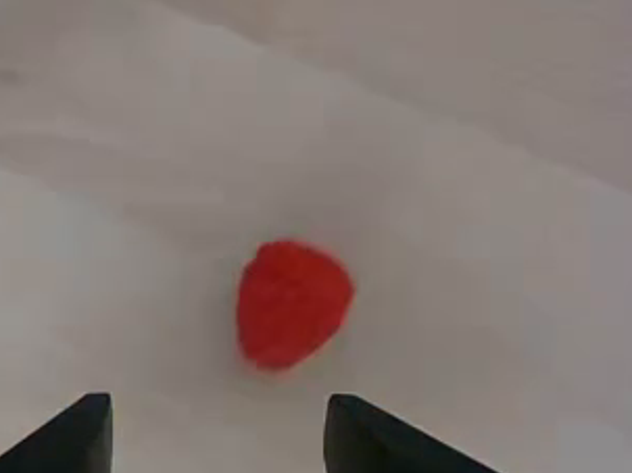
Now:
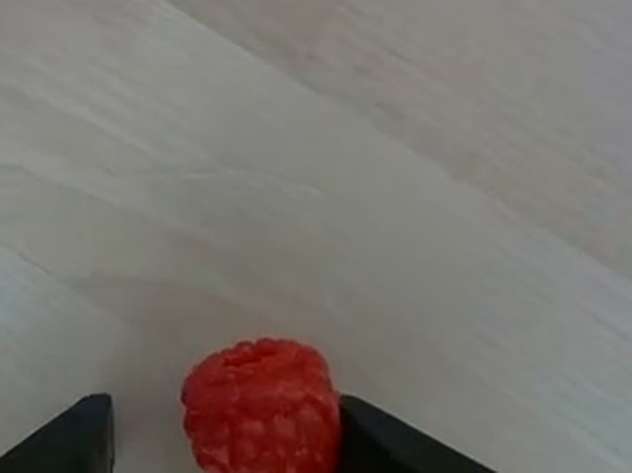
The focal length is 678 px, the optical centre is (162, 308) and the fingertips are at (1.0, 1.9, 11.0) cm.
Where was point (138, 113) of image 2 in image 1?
[167, 91]
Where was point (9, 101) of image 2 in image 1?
[69, 95]
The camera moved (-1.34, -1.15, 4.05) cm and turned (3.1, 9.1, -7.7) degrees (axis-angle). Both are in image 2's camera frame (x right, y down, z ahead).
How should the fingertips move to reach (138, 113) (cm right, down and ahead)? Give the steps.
In image 1: (167, 91)
Lens distortion: small
Without the rotation = (167, 91) rotated by (-3.1, -9.1, 7.7) degrees = (86, 125)
Disparity in x = 86 − 138 = -52 px
Pixels from centre = 86 − 162 = -76 px
Depth = (focal length × move right − pixels from centre × move ahead) ÷ disparity = (678 × (-1.34) − (-76) × 4.05) ÷ (-52) = (-908.52 − (-307.8)) ÷ (-52) = -600.72 ÷ (-52) = 11.6 cm
Right of the camera = (x − centre x) × depth ÷ focal length = (138 − 162) × 11.6 ÷ 678 = -0.4 cm
Down from the camera = (y − centre y) × depth ÷ focal length = (113 − 308) × 11.6 ÷ 678 = -3.3 cm
Offset = (right, down, depth) − fingertips = (-0.4, -3.3, 11.6) − (1.0, 1.9, 11.0) = (-1.4, -5.2, 0.6) cm
Between the fingers? no
